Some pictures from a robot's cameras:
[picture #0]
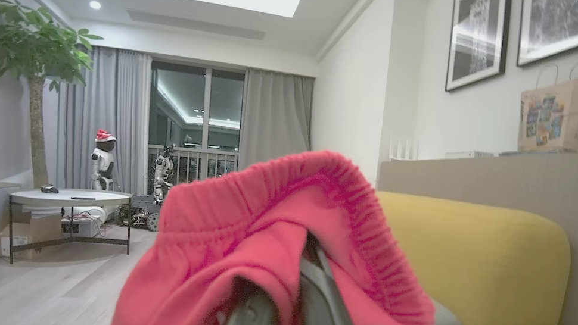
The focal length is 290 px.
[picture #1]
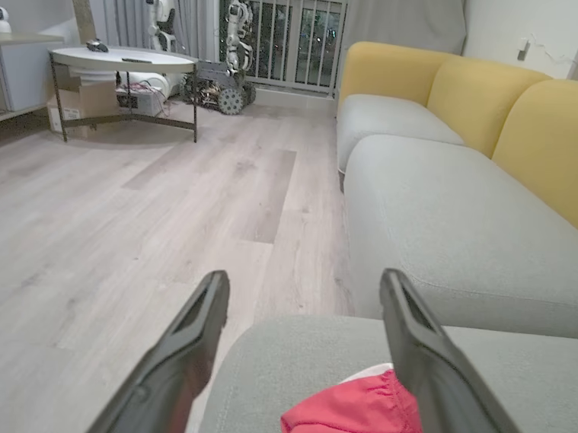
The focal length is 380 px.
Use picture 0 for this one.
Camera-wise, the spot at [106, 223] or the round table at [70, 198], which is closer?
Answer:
round table at [70, 198]
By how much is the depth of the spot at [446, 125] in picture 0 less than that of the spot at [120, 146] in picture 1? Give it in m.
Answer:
0.30
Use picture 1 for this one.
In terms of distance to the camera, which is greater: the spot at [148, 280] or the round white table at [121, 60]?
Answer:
round white table at [121, 60]
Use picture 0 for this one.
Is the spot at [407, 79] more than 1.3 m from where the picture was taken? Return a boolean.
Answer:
true
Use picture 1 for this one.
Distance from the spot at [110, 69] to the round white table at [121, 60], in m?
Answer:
0.09
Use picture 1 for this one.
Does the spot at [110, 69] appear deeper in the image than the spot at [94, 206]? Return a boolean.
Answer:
true
